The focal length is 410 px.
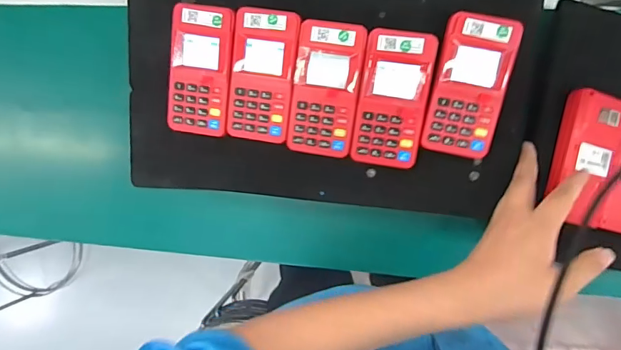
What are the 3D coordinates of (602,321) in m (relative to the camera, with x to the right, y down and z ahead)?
(0.822, 0.414, 1.167)

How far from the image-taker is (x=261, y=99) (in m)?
0.40

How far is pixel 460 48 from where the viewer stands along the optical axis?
14.34 inches

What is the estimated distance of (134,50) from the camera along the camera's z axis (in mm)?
503

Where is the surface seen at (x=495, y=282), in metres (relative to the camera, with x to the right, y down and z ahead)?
(0.141, 0.082, 0.317)

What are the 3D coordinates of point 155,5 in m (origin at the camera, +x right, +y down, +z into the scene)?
(-0.175, -0.192, 0.467)

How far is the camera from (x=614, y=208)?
400 millimetres

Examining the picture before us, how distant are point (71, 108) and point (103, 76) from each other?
0.06 m

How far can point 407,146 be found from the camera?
38.9 cm

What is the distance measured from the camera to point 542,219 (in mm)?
327

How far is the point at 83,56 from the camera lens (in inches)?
21.62

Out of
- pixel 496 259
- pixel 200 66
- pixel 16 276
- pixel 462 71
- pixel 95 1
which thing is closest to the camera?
pixel 496 259

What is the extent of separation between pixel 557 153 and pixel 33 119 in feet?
2.08

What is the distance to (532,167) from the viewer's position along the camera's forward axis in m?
0.37

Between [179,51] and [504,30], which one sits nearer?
[504,30]

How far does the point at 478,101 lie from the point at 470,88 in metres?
0.01

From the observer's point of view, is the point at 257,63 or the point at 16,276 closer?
the point at 257,63

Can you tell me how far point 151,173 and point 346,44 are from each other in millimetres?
292

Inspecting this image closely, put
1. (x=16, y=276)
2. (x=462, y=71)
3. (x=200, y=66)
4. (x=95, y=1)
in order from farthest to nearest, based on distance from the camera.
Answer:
1. (x=16, y=276)
2. (x=95, y=1)
3. (x=200, y=66)
4. (x=462, y=71)

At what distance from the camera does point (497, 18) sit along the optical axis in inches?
14.04

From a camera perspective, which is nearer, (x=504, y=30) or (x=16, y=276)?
(x=504, y=30)

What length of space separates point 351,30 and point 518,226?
21.9 centimetres

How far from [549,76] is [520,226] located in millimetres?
159
